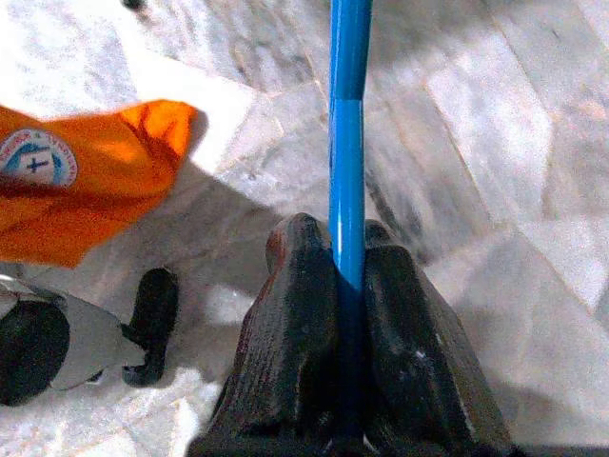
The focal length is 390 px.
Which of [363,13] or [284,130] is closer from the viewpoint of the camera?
[363,13]

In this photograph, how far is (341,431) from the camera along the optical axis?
6.3 centimetres

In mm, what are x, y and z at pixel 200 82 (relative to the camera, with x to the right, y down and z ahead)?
(-184, -256, 690)

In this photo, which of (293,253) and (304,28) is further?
(304,28)

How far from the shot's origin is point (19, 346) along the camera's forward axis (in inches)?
11.58

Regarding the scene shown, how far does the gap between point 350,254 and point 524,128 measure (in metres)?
0.718

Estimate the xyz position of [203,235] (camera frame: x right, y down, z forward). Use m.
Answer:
(-0.171, 0.017, 0.662)

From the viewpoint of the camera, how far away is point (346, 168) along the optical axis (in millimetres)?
81

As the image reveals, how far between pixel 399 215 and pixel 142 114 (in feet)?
1.529

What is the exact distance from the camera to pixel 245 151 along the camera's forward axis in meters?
0.674

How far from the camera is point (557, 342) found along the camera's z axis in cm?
63.7

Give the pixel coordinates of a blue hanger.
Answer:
(348, 114)

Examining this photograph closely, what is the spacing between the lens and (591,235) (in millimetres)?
644

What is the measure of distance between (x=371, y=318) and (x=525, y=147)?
717 millimetres

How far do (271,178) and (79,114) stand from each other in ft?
1.220

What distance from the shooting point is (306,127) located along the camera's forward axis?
0.671m

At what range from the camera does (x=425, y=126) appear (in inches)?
26.27
